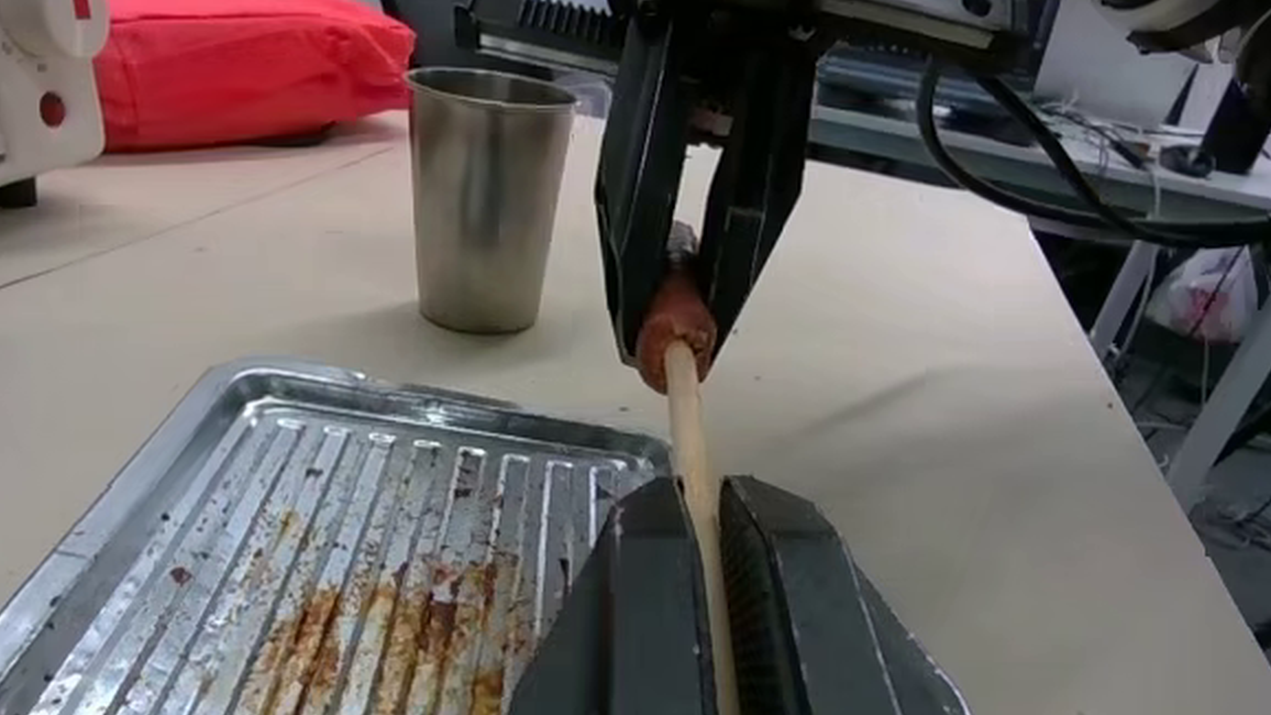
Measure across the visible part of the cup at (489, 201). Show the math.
Physical span ≈ 5.0 cm
Edges: (414, 201), (557, 201)
Span in pixels = 557 - 414 = 143 px
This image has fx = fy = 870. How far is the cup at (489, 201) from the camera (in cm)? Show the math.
Distance from the camera = focal length · physical span / span in pixels = 870 · 5.0 / 143 = 30.4 cm
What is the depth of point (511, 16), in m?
0.172
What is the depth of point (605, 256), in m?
0.164
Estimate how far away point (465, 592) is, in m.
0.192
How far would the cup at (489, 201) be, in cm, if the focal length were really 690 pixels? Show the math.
Distance from the camera = focal length · physical span / span in pixels = 690 · 5.0 / 143 = 24.1 cm
